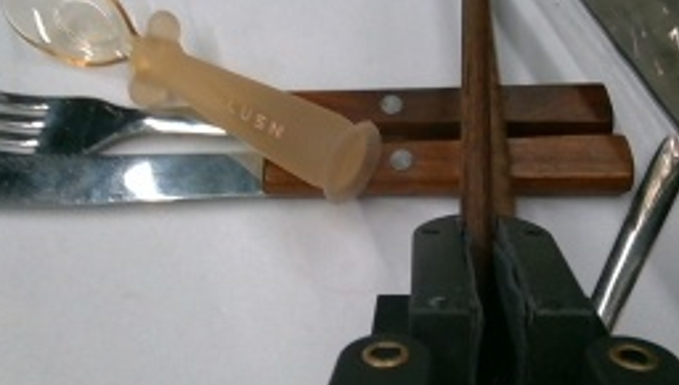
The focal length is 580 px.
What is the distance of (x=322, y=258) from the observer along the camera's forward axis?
0.494 feet

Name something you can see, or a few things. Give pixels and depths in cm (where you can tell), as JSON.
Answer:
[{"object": "knife", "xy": [258, 176], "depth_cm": 15.8}, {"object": "translucent amber spoon", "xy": [186, 67], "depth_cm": 16.2}, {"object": "chopsticks", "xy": [473, 62]}, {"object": "fork", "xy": [99, 120], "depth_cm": 17.5}, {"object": "steel handle", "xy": [645, 227], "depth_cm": 14.3}]

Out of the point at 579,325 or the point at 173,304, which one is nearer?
the point at 579,325

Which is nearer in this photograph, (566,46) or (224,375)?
(224,375)

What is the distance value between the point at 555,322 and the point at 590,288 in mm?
77

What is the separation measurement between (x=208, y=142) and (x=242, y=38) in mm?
40

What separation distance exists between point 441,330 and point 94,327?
0.107m

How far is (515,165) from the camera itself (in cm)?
14.6

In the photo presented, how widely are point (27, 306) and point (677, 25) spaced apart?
0.596 ft

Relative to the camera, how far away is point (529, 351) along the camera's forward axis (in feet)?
0.233

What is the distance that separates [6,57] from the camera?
0.648 ft

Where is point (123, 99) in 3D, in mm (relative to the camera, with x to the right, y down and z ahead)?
(-63, -27, 182)

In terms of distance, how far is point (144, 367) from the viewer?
14.3 centimetres

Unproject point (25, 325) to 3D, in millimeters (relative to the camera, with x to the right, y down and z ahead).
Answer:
(-77, 33, 152)

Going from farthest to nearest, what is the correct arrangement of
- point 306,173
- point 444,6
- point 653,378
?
point 444,6 > point 306,173 > point 653,378

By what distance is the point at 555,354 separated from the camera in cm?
7.0

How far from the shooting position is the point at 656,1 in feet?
0.481

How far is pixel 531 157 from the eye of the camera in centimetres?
14.6
